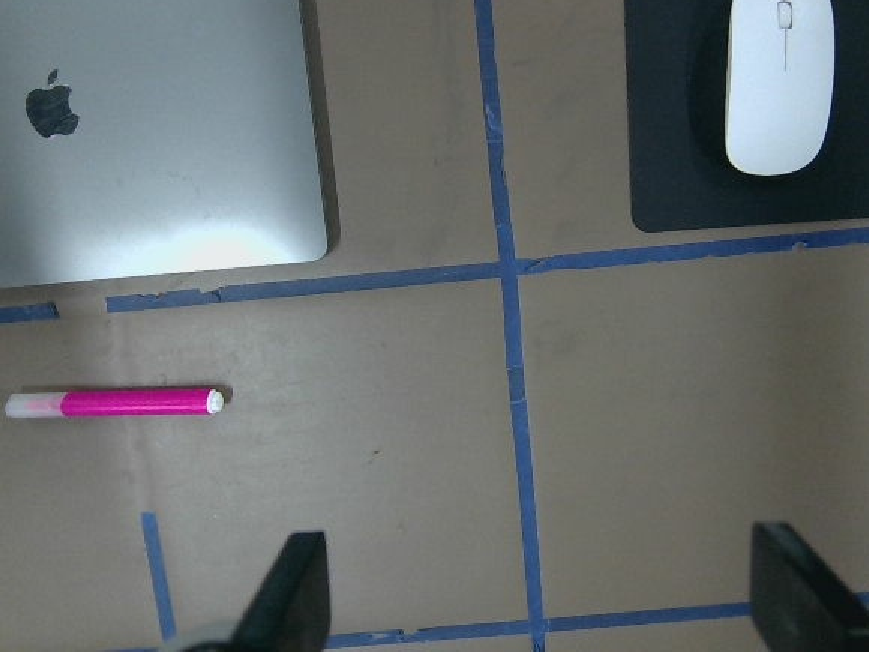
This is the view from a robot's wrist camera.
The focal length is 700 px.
How far apart are the jaw tips and the mouse? I need it in cm. Tell me briefly.
I estimate 32.5 cm.

